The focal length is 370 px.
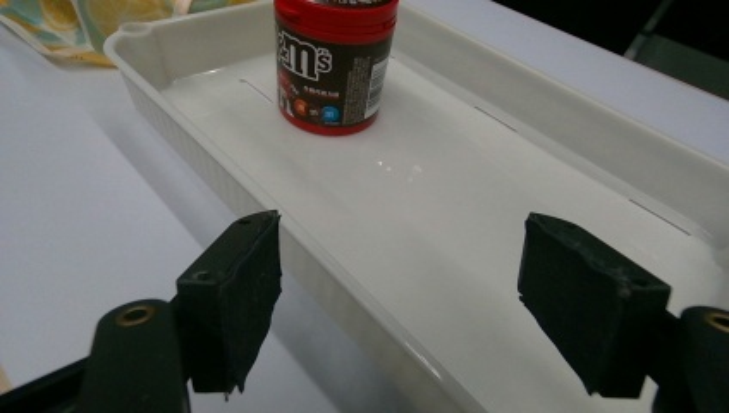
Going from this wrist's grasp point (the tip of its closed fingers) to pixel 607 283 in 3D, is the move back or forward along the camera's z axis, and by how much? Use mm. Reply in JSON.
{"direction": "back", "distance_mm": 39}

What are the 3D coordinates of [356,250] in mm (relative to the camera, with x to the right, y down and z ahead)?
(-3, 20, 175)

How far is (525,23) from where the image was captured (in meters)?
0.396

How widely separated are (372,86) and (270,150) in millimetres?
67

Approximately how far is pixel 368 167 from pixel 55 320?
0.503 ft

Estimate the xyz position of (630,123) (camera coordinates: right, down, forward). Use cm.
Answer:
(15.4, -4.9, 21.4)

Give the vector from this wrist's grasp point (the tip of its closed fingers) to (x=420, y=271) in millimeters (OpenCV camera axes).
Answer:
(17, 21, 59)

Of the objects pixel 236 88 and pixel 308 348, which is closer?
pixel 308 348

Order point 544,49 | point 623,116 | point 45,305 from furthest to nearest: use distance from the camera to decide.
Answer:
1. point 544,49
2. point 623,116
3. point 45,305

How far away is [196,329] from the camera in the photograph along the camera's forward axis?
0.068 m

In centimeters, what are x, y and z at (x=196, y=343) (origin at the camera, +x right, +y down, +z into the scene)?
(-3.1, 2.5, 6.9)

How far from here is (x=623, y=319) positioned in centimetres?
7.1

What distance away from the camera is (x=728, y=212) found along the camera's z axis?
20.1 cm

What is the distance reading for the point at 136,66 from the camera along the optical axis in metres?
0.212

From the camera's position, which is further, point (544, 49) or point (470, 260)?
point (544, 49)

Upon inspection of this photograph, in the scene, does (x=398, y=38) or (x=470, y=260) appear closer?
(x=470, y=260)

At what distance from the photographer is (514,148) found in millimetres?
240

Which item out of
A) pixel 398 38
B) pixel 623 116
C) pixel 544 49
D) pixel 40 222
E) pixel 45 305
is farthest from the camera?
pixel 544 49

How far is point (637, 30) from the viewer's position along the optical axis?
133.8cm

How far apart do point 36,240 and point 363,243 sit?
0.142m

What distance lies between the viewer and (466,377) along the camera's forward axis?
143 mm

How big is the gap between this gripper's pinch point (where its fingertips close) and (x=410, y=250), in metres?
0.068

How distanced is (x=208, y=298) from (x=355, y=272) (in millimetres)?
105

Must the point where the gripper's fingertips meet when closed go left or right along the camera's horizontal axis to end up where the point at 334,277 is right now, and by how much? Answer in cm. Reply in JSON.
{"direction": "left", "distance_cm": 1.9}

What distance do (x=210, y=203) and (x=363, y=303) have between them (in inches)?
4.04

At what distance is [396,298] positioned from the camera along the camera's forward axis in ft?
0.528

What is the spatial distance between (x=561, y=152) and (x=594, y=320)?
0.194 metres
